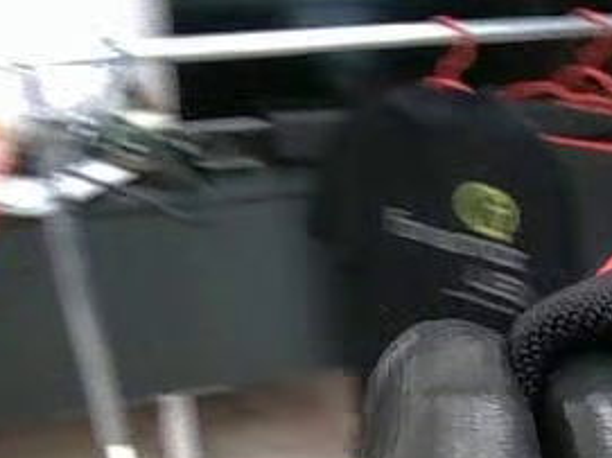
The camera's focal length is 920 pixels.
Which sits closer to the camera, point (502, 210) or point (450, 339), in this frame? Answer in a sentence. Of point (502, 210) and point (450, 339), nearest the camera position is point (450, 339).
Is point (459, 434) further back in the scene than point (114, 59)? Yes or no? No
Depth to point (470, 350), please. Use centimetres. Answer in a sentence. The depth of point (470, 350) is 8.0 centimeters.
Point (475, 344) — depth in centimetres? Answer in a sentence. The distance between the lens and point (475, 344) is 8.3 centimeters.
